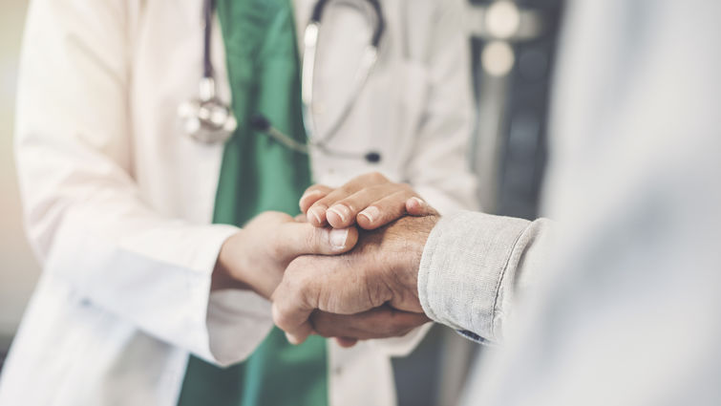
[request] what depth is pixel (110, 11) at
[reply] 28.5 in, roughly.
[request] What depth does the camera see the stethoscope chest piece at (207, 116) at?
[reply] It's 25.7 in away.
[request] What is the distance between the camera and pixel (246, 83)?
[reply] It's roughly 28.0 in from the lens.
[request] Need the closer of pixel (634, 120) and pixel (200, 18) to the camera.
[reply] Going with pixel (634, 120).
